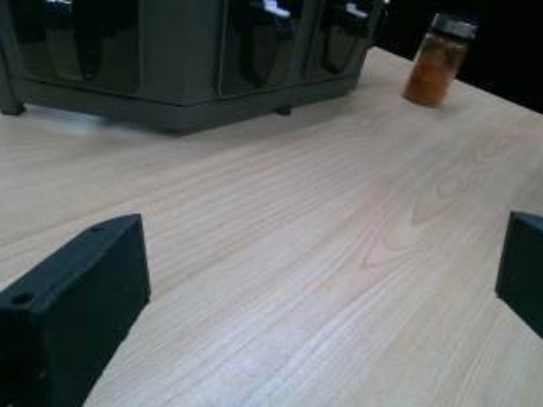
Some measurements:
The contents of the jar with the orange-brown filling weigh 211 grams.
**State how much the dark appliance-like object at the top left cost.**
I can't tell its price from the photo.

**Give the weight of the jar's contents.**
The jar's contents weigh 211 grams.

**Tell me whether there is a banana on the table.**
No, there isn't.

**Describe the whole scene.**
A light wood-grain surface fills most of the view, with two dark gripper fingers at the left and right edges. A dark grey object with glossy black panels stands at the top left. A clear jar with a silvery cap and orange-brown contents sits near the top right.

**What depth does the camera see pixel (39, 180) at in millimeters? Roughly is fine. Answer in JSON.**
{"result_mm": 247}

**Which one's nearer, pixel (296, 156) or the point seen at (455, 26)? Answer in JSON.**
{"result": "pixel (296, 156)"}

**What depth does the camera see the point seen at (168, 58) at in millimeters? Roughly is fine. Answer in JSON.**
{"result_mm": 275}

